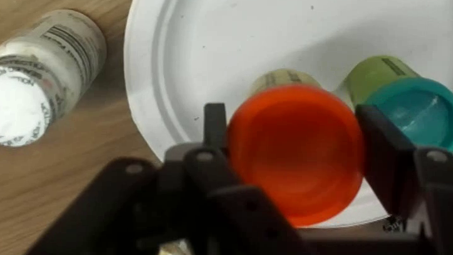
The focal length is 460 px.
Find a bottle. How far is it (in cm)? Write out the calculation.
Pixel: (32, 80)
Edge pixels: (5, 42), (67, 113)
Size in pixels = √((67 - 5)² + (113 - 42)²) = 94 px
True size ≈ 4.3 cm
Depth = focal length · true size / size in pixels = 460 · 4.3 / 94 = 21.0 cm
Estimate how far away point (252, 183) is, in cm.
16.4
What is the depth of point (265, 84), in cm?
18.7
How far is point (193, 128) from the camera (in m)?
0.287
